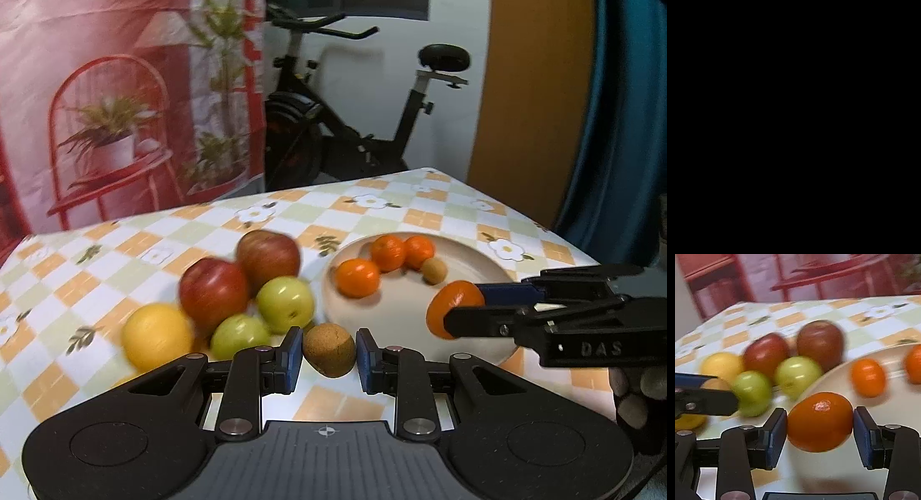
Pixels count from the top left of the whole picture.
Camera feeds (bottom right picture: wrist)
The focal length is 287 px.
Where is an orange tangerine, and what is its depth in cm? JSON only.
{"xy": [820, 421], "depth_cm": 13.5}
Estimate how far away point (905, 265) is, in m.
1.078
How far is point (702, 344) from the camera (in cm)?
55.8
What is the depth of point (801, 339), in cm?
32.3
